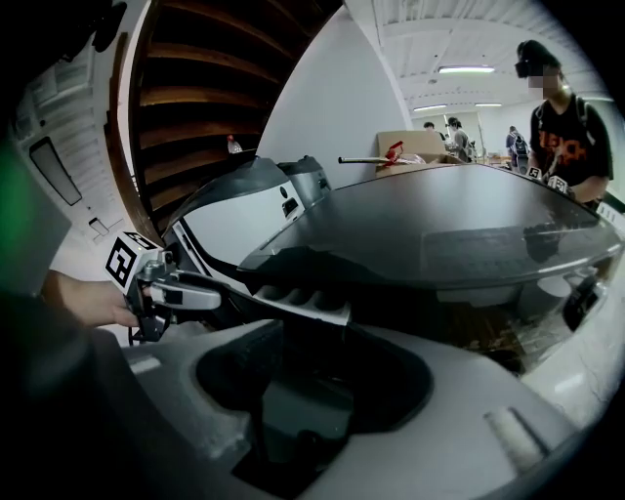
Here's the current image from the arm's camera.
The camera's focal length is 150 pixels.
### So how far away from us is the detergent drawer seen at (x=298, y=300) in this picture? Tell me briefly.
Estimated at 13.6 cm.

### How far back from the lens is point (x=196, y=269)? Tell me briefly.
Depth: 54.9 cm.

### What distance is point (x=243, y=179) from the camera at? Tell me briefly.
Somewhere near 43.0 cm.

### Okay, point (x=265, y=261) versus point (x=235, y=197): which one's closer to the camera? Tell me briefly.
The nearer one is point (x=265, y=261).

### From the camera, how far is point (x=325, y=181)? Tell me briefly.
122.8 cm.

